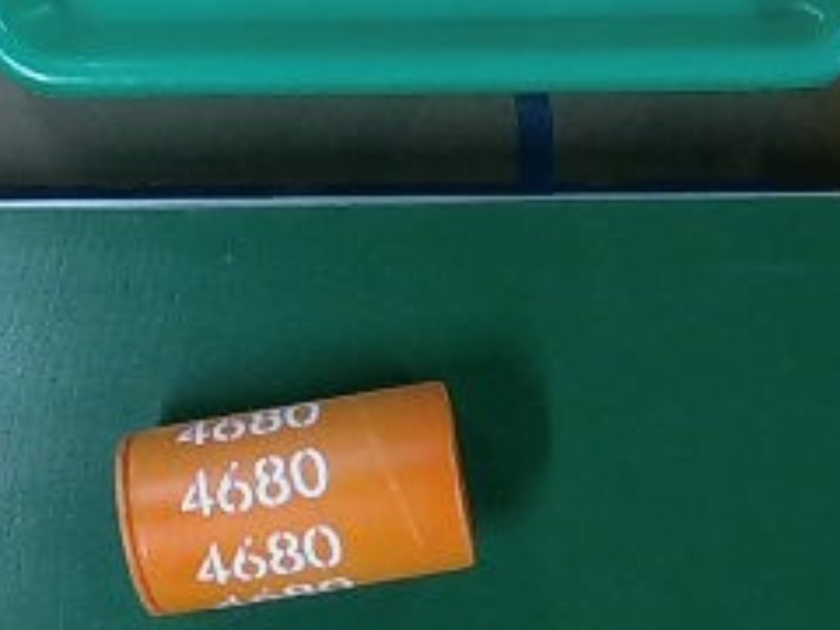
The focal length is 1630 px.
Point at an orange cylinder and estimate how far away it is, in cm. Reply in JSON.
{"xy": [334, 495], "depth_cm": 38.1}
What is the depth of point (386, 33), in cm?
45.3
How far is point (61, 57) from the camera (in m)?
0.446
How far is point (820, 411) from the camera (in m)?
0.407
